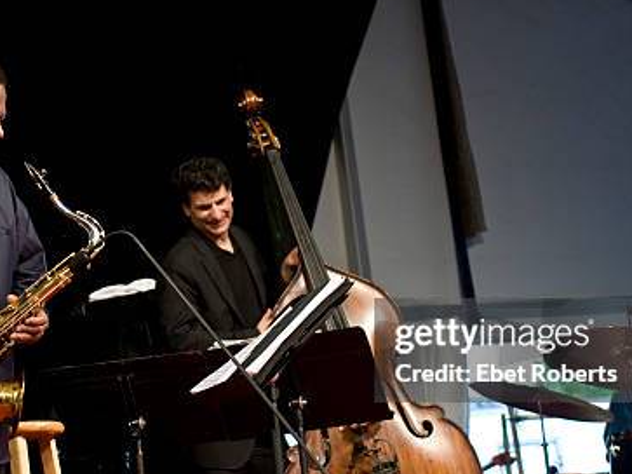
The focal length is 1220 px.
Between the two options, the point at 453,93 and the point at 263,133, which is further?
the point at 453,93

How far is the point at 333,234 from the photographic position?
7.02m

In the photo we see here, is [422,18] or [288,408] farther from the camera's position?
[422,18]

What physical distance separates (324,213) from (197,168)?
2.61m

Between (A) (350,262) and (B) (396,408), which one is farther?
(A) (350,262)

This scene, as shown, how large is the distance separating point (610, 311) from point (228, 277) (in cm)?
277

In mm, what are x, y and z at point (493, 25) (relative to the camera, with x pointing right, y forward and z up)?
(1138, 7838, 1357)

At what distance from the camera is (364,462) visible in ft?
12.7

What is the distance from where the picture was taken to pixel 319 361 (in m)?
2.95

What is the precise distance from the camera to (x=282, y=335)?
8.64 feet

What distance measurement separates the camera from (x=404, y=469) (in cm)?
386

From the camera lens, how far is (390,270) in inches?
277

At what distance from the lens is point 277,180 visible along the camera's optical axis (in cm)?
405

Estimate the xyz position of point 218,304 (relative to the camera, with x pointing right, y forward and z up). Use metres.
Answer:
(-0.35, 4.39, -0.24)

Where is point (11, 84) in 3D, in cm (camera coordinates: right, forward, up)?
(-120, 476, 60)

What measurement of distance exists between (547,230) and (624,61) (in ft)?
4.44

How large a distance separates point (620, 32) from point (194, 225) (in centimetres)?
457

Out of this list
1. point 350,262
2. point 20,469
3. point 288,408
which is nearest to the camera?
point 288,408

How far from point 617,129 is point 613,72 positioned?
0.39 m

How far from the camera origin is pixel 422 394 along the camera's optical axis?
4.62 m

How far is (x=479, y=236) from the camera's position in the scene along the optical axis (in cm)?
734

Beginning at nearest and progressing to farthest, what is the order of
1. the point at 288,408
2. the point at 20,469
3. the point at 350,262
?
the point at 288,408 < the point at 20,469 < the point at 350,262

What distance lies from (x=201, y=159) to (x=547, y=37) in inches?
162
